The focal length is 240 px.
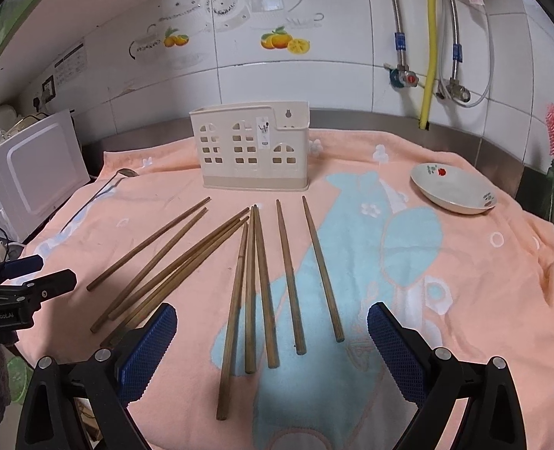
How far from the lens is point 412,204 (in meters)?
0.35

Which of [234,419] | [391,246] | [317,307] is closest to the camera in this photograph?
[234,419]

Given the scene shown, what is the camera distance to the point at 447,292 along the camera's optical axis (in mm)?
199

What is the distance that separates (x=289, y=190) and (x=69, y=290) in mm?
337

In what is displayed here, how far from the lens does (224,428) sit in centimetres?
11.7

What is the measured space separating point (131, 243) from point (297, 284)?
241 mm

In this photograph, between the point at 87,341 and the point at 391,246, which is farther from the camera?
the point at 391,246

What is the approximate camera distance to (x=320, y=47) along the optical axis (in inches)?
14.91

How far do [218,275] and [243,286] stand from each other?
0.107 feet

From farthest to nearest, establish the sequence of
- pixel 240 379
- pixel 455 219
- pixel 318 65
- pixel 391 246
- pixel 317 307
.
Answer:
pixel 318 65 > pixel 455 219 > pixel 391 246 > pixel 317 307 > pixel 240 379

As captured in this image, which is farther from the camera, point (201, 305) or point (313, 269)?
point (313, 269)

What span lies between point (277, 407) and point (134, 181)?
1.687 ft

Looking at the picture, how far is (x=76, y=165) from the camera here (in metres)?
0.47

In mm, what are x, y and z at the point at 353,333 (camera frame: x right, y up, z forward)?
(66, -91, 179)

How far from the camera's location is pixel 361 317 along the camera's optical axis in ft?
0.63

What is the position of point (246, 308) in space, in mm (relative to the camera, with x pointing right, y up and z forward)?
(-27, -75, 202)

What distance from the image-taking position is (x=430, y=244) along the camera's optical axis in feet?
0.86

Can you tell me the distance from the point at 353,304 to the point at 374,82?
0.45 meters

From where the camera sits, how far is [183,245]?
28.6 centimetres

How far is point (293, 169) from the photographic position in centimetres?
37.1

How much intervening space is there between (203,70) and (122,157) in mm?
313

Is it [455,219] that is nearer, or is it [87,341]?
[87,341]

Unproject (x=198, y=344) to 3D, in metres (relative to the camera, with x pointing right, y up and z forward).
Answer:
(-0.067, -0.101, 0.176)
